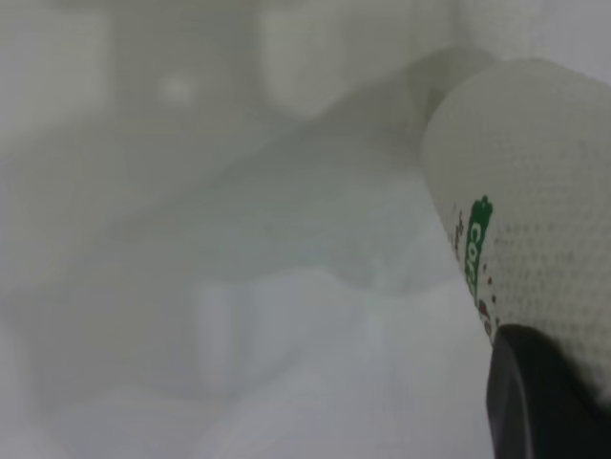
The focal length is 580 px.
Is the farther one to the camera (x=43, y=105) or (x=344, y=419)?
(x=344, y=419)

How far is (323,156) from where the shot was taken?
0.226 meters

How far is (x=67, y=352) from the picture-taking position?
22.7 cm

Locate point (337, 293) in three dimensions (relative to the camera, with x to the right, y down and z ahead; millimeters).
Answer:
(11, 24, 249)

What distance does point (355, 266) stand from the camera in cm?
24.6

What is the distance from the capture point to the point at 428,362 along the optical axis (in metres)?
0.274

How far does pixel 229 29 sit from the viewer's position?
20.2cm

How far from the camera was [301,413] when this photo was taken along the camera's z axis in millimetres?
266

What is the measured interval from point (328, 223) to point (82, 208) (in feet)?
0.304

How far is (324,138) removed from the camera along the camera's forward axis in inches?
8.80

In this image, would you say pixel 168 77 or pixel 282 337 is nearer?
pixel 168 77

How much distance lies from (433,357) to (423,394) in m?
0.020

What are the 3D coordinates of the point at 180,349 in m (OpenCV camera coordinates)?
(-0.053, 0.046, 0.239)

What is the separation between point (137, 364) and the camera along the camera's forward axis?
237 mm

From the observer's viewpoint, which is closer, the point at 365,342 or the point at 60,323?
the point at 60,323

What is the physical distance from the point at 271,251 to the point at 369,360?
0.240 feet

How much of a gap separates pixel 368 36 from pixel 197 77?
6.4 centimetres

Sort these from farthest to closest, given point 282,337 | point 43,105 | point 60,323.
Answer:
point 282,337 → point 60,323 → point 43,105

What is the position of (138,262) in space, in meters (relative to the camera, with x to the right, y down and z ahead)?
(-0.065, 0.010, 0.222)

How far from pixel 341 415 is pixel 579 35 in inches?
7.53

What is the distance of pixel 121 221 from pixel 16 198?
0.035m

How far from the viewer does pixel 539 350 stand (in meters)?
0.112

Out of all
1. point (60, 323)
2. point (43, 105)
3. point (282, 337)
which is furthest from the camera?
point (282, 337)
